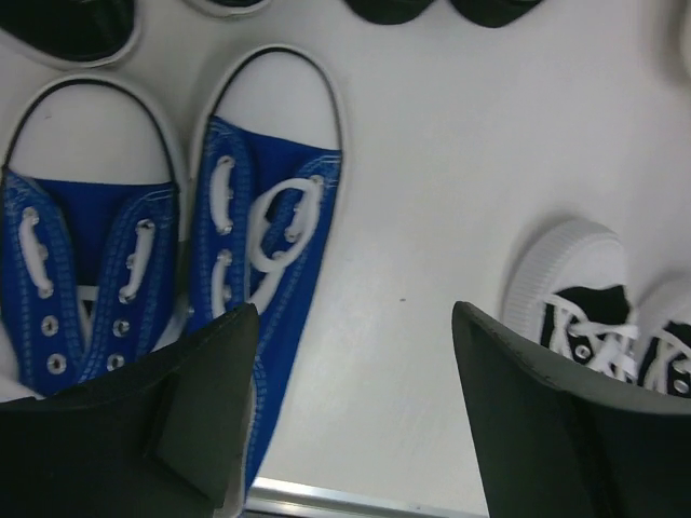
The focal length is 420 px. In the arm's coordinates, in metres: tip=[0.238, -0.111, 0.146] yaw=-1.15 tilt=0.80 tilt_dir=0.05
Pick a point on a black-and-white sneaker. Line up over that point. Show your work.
Black-and-white sneaker: at (663, 348)
Going straight down, the gripper lands at: (297, 273)
Offset right in the picture ≈ 0.307 m
Offset up in the picture ≈ -0.082 m
Picture right, in the arm's axes = (cos(yaw), sin(yaw)) = (cos(-1.15), sin(-1.15)) = (0.408, -0.913)
Picture up, in the arm's axes = (-sin(yaw), cos(yaw)) = (0.913, 0.408)
Move = offset right × picture right + offset up × picture up = 0.307 × (0.408, -0.913) + (-0.082) × (0.913, 0.408) = (0.050, -0.314) m
Goal = tip + move = (0.238, -0.111) + (0.050, -0.314) = (0.288, -0.425) m
Length of the move = √(0.050² + (-0.314)²) = 0.318 m
Lined up already (within 0.02 m)? 0.318 ≥ 0.02, so no
